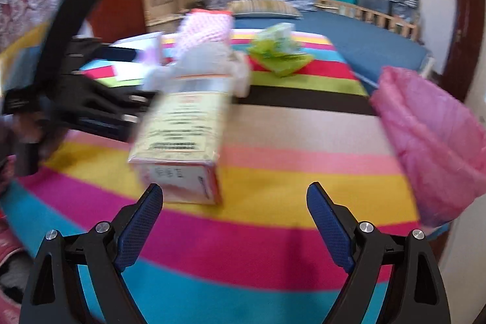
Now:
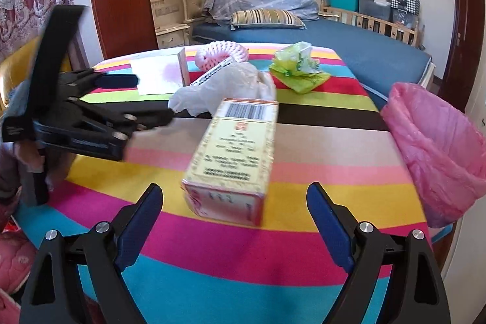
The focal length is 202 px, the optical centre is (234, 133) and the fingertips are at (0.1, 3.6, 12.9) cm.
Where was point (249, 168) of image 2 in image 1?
[197, 137]
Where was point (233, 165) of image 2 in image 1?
[181, 136]
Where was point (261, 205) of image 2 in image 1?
[214, 177]
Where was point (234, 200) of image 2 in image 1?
[184, 173]
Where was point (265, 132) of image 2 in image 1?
[218, 105]
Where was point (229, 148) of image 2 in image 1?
[180, 121]
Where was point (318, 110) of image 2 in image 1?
[299, 92]
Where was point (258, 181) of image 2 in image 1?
[206, 148]
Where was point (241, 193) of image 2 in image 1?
[188, 163]
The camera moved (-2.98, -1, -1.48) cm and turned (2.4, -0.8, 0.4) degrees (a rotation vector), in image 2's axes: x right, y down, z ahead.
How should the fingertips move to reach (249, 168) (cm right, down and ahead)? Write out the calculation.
In image 1: (197, 137)
Lens distortion: small
Corrected for the turn = (197, 137) rotated by (-2.4, 0.8, -0.4) degrees = (200, 146)
Parallax in x = 200 - 249 = -49 px
Pixels from centre = 200 - 234 = -34 px
Depth = (focal length * move right - pixels from centre * move ahead) / parallax = (202 * (-2.98) - (-34) * (-1.48)) / (-49) = (-601.96 - 50.32) / (-49) = -652.28 / (-49) = 13.3 cm
Right of the camera = (x - centre x) * depth / focal length = (249 - 234) * 13.3 / 202 = 1.0 cm
Down from the camera = (y - centre y) * depth / focal length = (168 - 133) * 13.3 / 202 = 2.3 cm
Offset = (right, down, depth) - fingertips = (1.0, 2.3, 13.3) - (0.1, 3.6, 12.9) = (0.9, -1.3, 0.4) cm
If I closed now, would that point be between the fingertips? maybe
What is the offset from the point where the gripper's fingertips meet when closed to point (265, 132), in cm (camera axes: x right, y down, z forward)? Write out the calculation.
In image 1: (218, 105)
Lens distortion: small
Corrected for the turn = (218, 105) rotated by (-2.4, 0.8, -0.4) degrees = (221, 114)
Parallax in x = 221 - 265 = -44 px
Pixels from centre = 221 - 234 = -13 px
Depth = (focal length * move right - pixels from centre * move ahead) / parallax = (202 * (-2.98) - (-13) * (-1.48)) / (-44) = (-601.96 - 19.24) / (-44) = -621.2 / (-44) = 14.1 cm
Right of the camera = (x - centre x) * depth / focal length = (265 - 234) * 14.1 / 202 = 2.2 cm
Down from the camera = (y - centre y) * depth / focal length = (132 - 133) * 14.1 / 202 = -0.1 cm
Offset = (right, down, depth) - fingertips = (2.2, -0.1, 14.1) - (0.1, 3.6, 12.9) = (2.1, -3.7, 1.2) cm
If I closed now, would that point be between the fingertips? no
